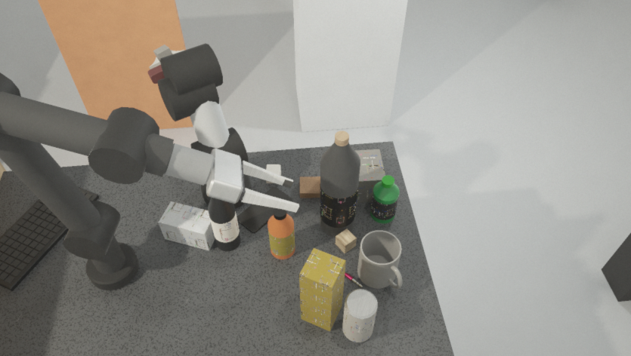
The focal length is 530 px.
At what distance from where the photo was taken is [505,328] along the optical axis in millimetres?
2022

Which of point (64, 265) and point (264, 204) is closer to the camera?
point (264, 204)

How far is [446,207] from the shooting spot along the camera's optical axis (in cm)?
239.9

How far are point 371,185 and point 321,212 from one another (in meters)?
0.15

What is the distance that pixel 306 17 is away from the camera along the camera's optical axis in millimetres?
2205

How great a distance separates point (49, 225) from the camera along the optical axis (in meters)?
1.30

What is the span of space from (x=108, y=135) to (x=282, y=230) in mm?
473

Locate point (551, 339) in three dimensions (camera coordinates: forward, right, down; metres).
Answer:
(1.992, 0.895, 0.615)

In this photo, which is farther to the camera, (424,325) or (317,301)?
(424,325)

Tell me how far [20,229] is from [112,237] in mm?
322

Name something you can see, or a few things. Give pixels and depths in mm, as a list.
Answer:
- can (359, 315): 1036 mm
- bottle (338, 185): 1151 mm
- box (321, 289): 1017 mm

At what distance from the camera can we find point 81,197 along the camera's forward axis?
104.3 centimetres

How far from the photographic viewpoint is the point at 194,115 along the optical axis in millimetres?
1197

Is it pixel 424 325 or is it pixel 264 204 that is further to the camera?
pixel 424 325

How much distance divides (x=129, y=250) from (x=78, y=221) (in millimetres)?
209

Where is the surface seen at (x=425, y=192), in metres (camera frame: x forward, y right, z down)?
(2.456, 0.516, 0.069)

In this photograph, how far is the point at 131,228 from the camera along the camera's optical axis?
131.8cm

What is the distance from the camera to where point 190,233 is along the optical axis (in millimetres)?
1238
